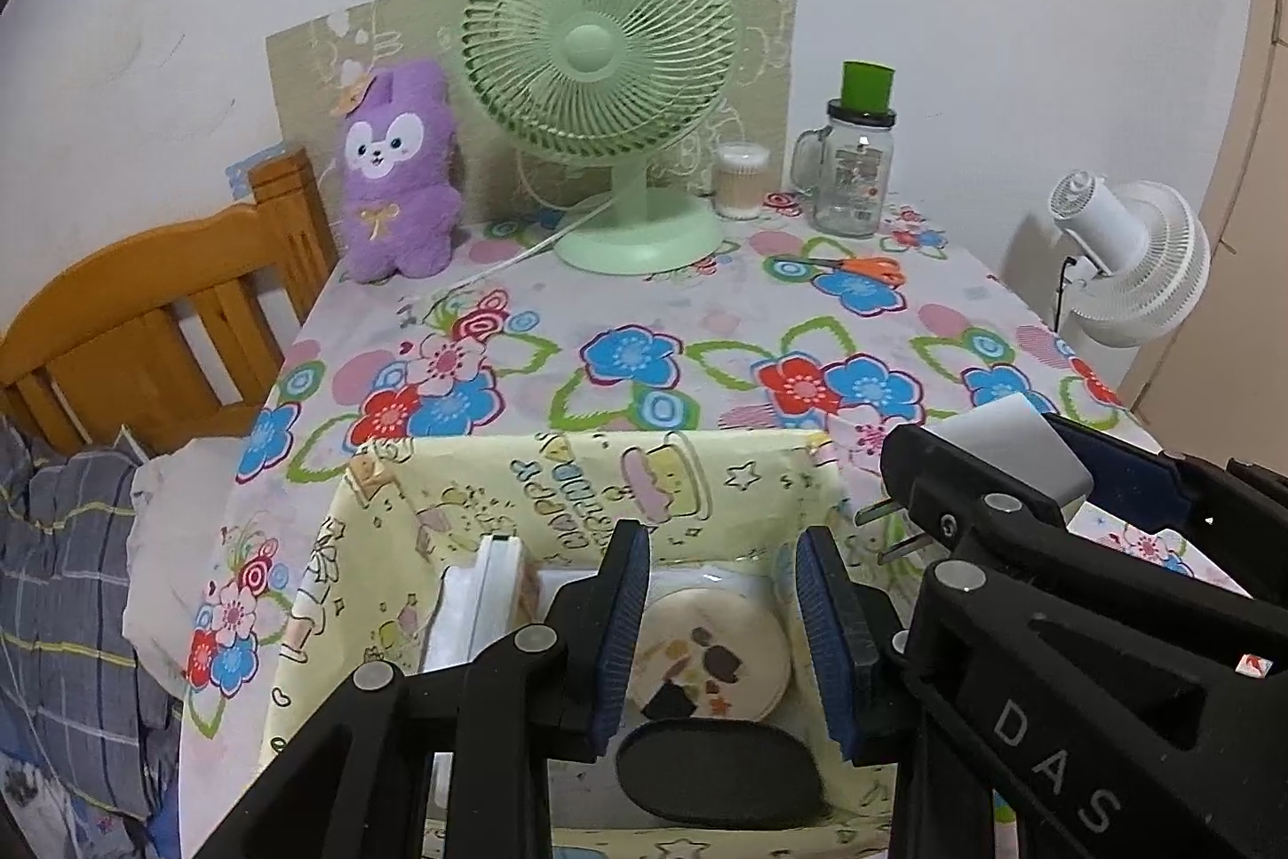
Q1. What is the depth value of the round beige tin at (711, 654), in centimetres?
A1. About 22 centimetres.

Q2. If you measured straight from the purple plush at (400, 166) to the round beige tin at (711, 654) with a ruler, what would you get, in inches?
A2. About 19 inches.

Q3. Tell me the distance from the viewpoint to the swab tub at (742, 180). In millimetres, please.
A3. About 561 millimetres.

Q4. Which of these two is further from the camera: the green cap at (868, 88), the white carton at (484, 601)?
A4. The green cap.

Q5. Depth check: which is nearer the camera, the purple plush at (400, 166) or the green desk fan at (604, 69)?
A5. The green desk fan.

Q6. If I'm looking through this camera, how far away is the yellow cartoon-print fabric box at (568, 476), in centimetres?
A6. About 21 centimetres.

